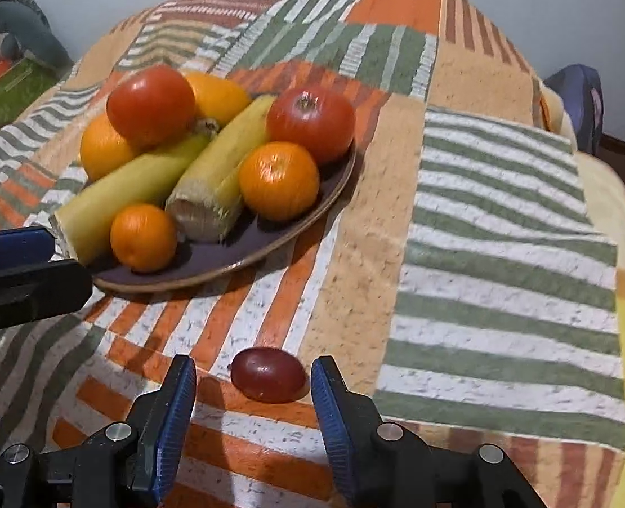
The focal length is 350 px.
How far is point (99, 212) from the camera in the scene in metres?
0.150

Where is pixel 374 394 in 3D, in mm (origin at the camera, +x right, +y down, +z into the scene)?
(25, 52, 123)

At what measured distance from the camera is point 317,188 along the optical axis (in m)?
0.159

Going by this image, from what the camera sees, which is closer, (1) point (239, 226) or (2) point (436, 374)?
(2) point (436, 374)

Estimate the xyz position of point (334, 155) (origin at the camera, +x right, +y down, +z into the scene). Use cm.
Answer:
(1.2, -5.0, 17.4)

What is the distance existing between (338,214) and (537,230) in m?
0.114

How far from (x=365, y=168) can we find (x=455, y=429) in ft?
0.479

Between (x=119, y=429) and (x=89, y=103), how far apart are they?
0.435 metres

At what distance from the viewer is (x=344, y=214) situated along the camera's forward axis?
0.575 feet

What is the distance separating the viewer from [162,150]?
179 millimetres

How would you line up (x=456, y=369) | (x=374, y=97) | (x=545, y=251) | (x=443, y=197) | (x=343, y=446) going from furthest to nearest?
(x=374, y=97) > (x=443, y=197) > (x=545, y=251) > (x=456, y=369) > (x=343, y=446)

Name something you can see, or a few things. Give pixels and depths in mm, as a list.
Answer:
- patchwork blanket [486, 224]: 167 mm
- red grape [269, 374]: 116 mm

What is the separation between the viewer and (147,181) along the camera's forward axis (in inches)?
6.64

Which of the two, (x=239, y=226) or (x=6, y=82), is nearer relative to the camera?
(x=239, y=226)

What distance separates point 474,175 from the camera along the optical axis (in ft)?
0.626

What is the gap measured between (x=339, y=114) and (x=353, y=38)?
227mm

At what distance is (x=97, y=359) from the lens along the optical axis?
0.133m

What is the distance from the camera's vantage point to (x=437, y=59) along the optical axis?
1.000ft
